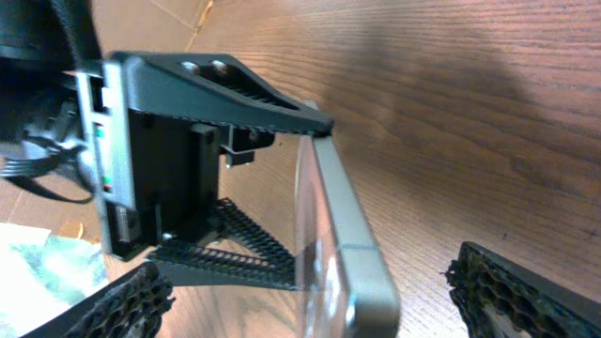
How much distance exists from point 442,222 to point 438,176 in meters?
0.03

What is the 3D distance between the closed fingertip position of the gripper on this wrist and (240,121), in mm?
63

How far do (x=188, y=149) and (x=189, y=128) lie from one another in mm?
12

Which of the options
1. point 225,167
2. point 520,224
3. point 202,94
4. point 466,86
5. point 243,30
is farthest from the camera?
point 243,30

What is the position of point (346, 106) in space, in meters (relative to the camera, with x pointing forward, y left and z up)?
(0.303, -0.049, 0.060)

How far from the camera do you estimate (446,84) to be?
23.6cm

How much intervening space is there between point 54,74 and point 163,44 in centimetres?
62.7

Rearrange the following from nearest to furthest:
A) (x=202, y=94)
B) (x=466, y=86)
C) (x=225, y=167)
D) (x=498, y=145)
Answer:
(x=202, y=94) < (x=498, y=145) < (x=466, y=86) < (x=225, y=167)

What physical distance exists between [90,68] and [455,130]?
22.1 centimetres

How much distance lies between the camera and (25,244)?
2.236 feet

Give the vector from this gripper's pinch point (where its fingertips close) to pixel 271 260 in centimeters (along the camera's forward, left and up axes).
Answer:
(6.4, 1.3, -1.4)

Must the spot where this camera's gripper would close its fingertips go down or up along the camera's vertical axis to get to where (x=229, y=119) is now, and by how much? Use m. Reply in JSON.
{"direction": "up", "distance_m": 0.054}

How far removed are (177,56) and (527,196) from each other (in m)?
0.20

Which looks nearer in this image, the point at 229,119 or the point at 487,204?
the point at 229,119

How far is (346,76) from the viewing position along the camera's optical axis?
318mm

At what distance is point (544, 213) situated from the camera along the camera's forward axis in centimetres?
16.8

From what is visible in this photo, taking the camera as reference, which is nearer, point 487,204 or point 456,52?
point 487,204

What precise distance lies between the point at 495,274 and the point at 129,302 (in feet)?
0.32

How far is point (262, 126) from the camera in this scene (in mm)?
122

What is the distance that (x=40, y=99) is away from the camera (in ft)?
0.51

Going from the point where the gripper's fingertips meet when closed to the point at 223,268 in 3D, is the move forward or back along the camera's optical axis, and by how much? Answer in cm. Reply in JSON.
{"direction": "forward", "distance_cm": 5.7}

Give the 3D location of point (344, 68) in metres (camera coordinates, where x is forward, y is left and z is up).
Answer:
(0.326, -0.050, 0.106)

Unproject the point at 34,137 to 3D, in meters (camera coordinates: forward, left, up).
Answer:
(0.145, 0.127, 0.014)

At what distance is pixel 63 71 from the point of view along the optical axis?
0.16 m

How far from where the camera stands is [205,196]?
18.4 centimetres

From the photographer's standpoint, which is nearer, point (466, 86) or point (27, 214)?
point (466, 86)

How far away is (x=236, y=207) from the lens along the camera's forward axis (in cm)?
19.7
